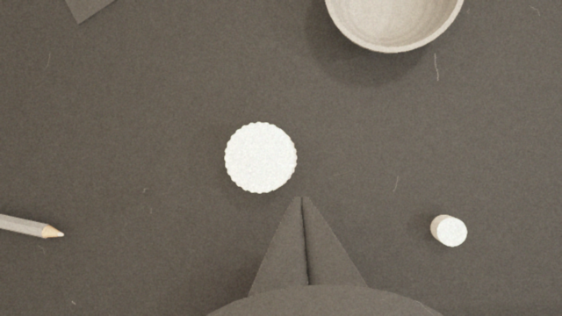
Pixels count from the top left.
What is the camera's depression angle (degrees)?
84

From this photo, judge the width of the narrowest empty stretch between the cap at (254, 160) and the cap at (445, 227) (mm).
99

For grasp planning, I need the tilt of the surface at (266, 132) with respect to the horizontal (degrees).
0

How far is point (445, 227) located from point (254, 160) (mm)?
129

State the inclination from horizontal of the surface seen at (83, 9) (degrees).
0

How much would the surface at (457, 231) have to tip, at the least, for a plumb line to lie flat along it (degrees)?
90

